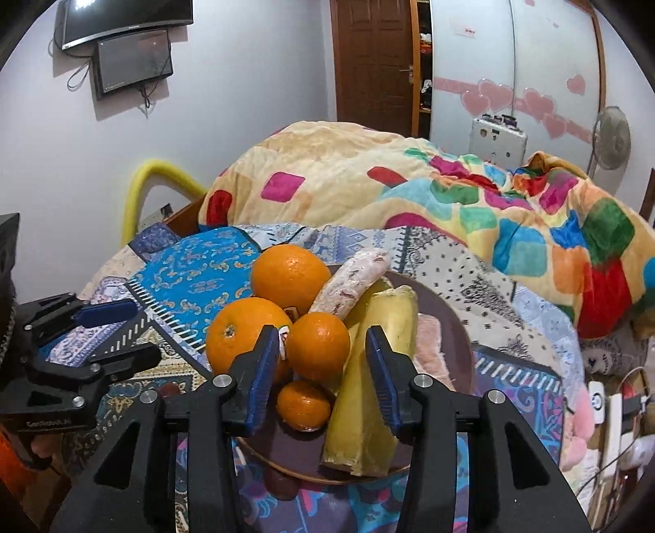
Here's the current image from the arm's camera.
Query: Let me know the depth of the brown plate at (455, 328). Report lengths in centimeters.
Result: Roughly 17.8 centimeters from the viewpoint.
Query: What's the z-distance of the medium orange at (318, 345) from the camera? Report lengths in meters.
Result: 0.119 meters or so.
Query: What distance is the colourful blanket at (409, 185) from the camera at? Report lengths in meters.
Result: About 0.434 meters.
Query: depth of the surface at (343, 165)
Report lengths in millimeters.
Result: It's roughly 551 millimeters from the lens.
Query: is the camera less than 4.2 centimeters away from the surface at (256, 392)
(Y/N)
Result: N
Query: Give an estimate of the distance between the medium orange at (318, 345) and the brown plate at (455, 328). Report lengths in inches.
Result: Somewhere around 4.8 inches.
